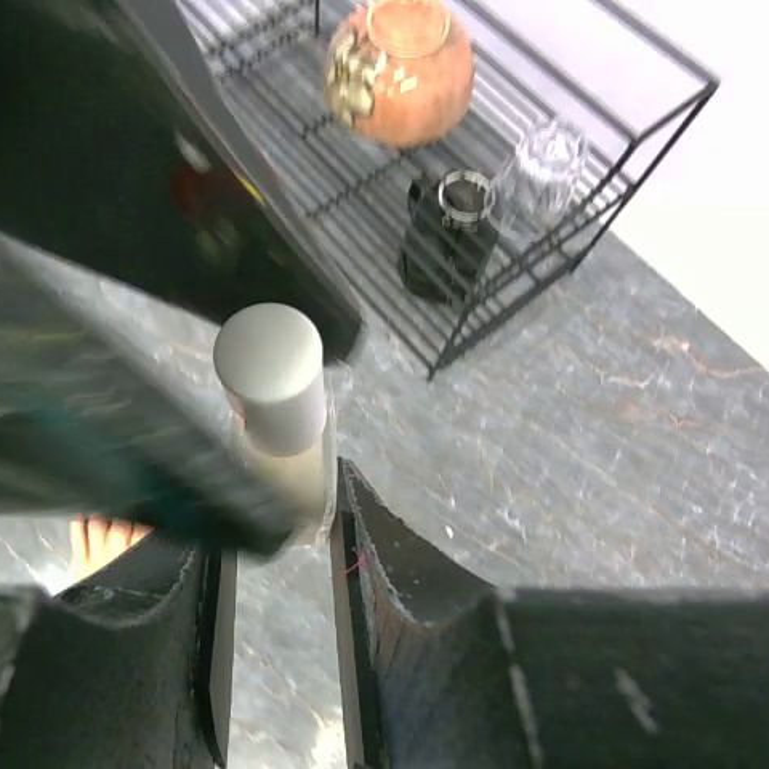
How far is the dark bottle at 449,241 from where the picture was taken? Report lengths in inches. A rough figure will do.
Around 21 inches
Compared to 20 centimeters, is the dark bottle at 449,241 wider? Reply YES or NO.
NO
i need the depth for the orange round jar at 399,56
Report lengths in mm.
Around 481 millimeters
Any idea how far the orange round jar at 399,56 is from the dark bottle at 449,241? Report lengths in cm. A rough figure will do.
Around 15 centimeters
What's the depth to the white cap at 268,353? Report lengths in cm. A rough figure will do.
Around 9 centimeters
